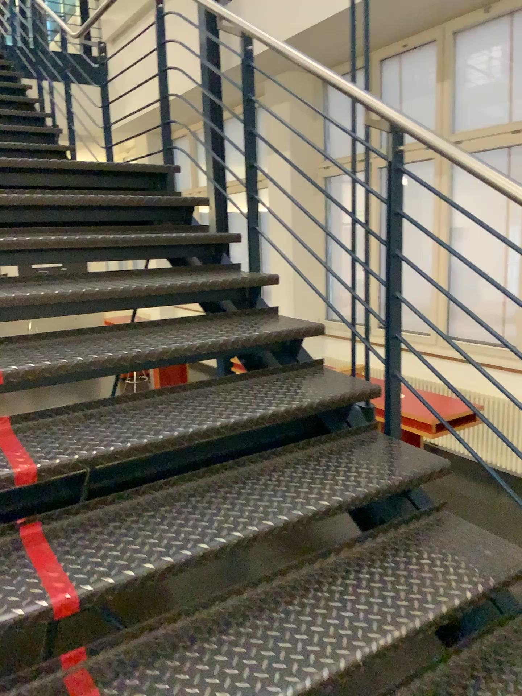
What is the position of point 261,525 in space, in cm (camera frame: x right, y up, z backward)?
(0, -44, -138)

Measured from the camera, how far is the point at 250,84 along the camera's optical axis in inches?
97.6

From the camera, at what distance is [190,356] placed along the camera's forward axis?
193cm

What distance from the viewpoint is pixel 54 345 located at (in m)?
1.75

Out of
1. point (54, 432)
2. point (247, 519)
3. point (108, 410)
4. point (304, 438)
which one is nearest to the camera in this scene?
point (247, 519)

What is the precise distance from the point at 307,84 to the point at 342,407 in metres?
1.21

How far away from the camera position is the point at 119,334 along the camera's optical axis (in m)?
1.88

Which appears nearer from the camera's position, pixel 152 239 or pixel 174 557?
pixel 174 557

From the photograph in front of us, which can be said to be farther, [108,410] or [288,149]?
[288,149]

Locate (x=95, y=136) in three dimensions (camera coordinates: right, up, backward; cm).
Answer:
(-115, 142, -402)

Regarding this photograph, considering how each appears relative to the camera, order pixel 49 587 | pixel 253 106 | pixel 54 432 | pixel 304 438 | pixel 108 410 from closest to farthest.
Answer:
pixel 49 587 → pixel 54 432 → pixel 108 410 → pixel 304 438 → pixel 253 106

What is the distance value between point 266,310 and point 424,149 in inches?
35.6

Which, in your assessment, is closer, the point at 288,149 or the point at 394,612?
the point at 394,612

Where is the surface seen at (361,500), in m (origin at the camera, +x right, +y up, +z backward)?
(0.28, -0.45, -1.61)

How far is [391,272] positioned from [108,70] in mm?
2927

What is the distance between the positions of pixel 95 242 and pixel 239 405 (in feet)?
3.17

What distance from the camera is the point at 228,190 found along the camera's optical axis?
2.62m

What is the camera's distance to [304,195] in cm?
225

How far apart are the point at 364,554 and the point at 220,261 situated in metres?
1.41

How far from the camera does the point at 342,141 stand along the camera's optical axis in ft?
6.78

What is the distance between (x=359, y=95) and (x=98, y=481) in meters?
1.37

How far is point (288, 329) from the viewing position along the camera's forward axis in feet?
6.91

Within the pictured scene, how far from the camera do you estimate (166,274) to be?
2193 mm
